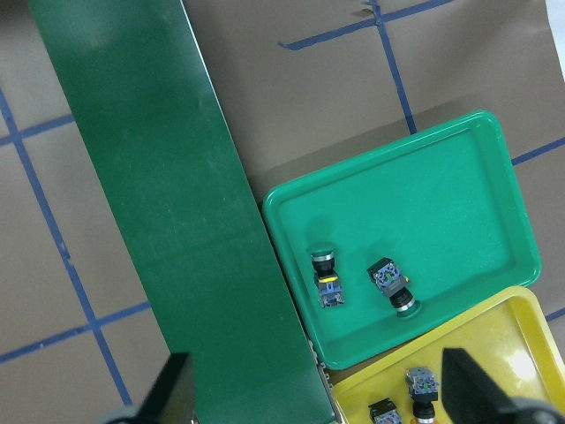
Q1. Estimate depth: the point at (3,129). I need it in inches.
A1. 19.4

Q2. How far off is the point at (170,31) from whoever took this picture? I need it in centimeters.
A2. 44.4

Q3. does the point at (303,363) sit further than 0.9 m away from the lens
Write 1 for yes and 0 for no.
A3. 0

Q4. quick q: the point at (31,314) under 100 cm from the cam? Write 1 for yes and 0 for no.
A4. 1

